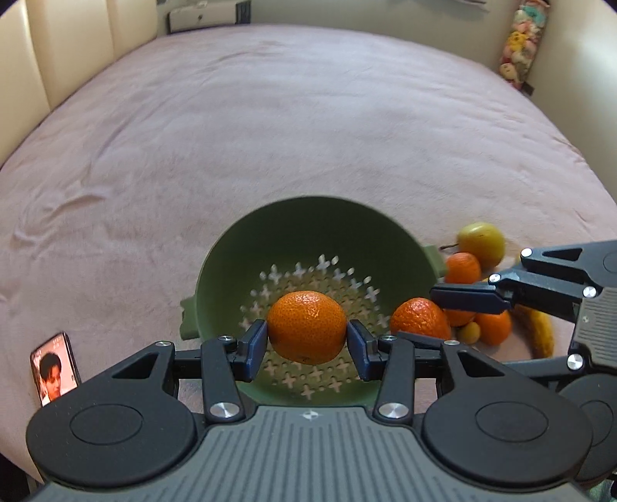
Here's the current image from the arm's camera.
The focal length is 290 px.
Which one is closer up, the spot at [327, 126] or the spot at [211, 267]? Tell me briefly. Looks like the spot at [211, 267].
What depth would a depth sensor at the camera report for the spot at [189, 56]? No need to be exact. Tell me briefly. Approximately 801mm.
Quick one: depth of the spot at [378, 189]? No need to be exact. Tell me briefly. Roughly 406mm.
the depth at the spot at [294, 329]? No need to be exact. Tell me briefly. Approximately 140mm.
Which is more close to camera, the spot at [341, 331] or the spot at [316, 137]? Tell me briefly. The spot at [341, 331] is nearer the lens.
How far are the spot at [378, 189] and the spot at [341, 331] from each other? No need to be exact. Tell me briefly. I'd say 307mm.
In three-dimensional space, how far apart are the spot at [327, 126] and the spot at [189, 56]? No need to be exact. Tell me briefly. About 746mm, straight-line.
distance from the spot at [294, 329] to the spot at [211, 267]? No need to be exact. Tell me briefly. I'd say 123mm.
